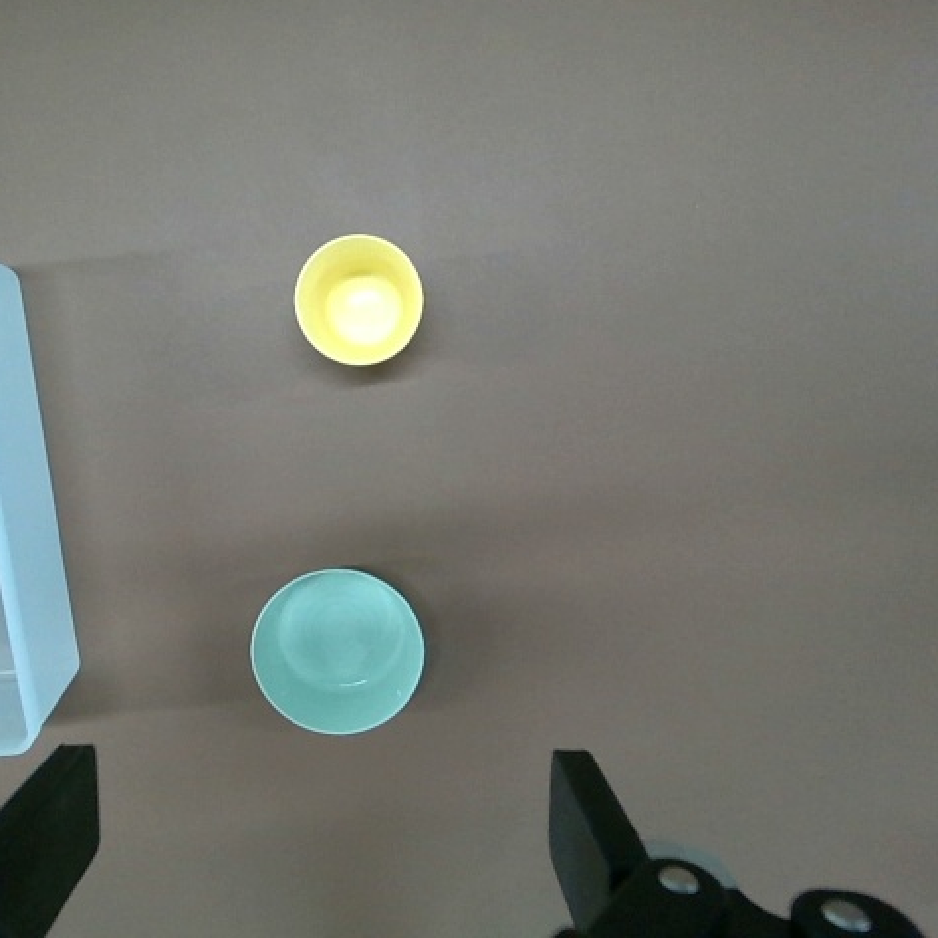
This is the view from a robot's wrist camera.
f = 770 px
Say how far the tool tip is from the green bowl at pixel (338, 639). Answer in mm.

Estimated at 413 millimetres.

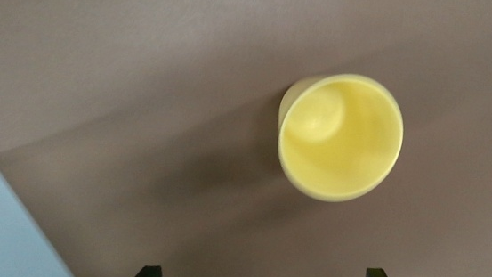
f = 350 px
Say how far the tool tip is from the cup at pixel (341, 123). Answer in mm.

Estimated at 152 millimetres.

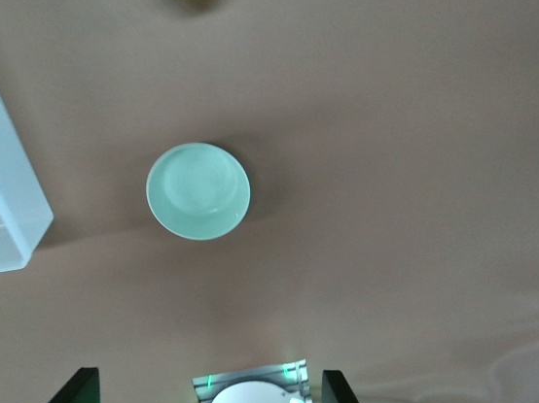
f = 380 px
Say how far the tool tip is from the green bowl at pixel (197, 184). Answer in mm.

Estimated at 338 millimetres.

